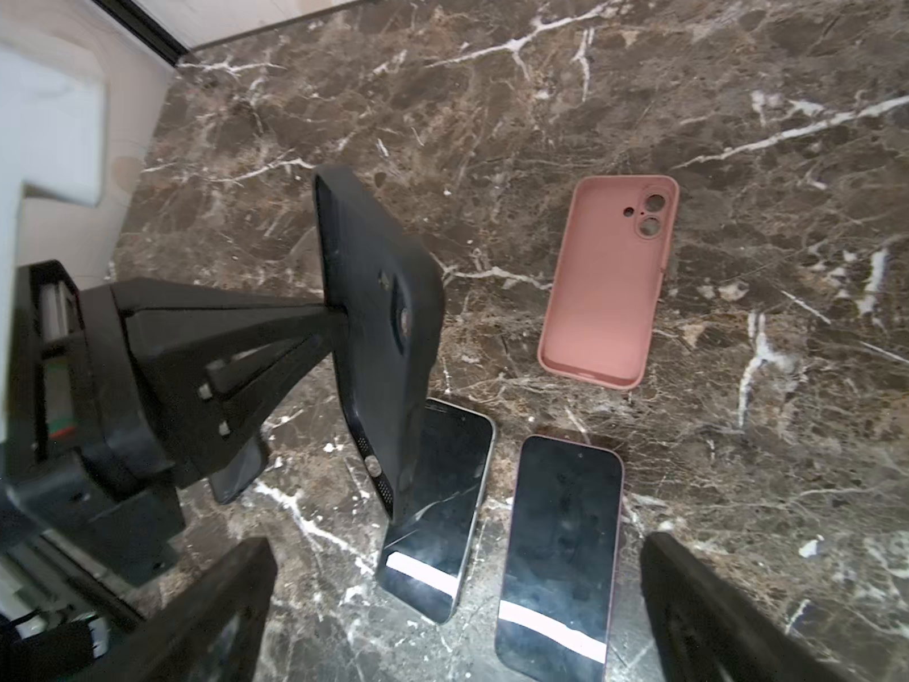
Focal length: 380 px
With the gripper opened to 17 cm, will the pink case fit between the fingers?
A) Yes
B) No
A)
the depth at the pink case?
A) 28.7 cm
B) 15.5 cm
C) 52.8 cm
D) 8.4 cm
A)
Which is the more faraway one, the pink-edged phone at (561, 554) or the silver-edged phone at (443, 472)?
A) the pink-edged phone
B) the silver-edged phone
B)
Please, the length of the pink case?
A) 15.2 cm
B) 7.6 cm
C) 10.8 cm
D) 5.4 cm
A)
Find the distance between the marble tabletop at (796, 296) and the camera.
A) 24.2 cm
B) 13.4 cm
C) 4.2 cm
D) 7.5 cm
A)
